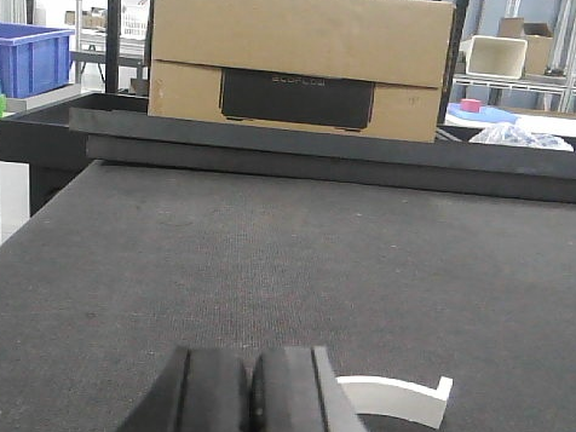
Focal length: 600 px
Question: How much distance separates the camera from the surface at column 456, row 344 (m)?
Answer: Roughly 0.486 m from the viewpoint.

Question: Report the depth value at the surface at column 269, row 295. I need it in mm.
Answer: 525 mm, roughly.

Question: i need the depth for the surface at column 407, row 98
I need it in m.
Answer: 0.937 m.

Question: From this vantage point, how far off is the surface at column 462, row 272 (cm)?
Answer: The surface at column 462, row 272 sits about 63.9 cm away.

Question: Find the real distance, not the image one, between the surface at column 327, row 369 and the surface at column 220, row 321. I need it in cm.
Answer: That's roughly 37.5 cm.

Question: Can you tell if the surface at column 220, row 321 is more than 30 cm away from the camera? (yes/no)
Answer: yes

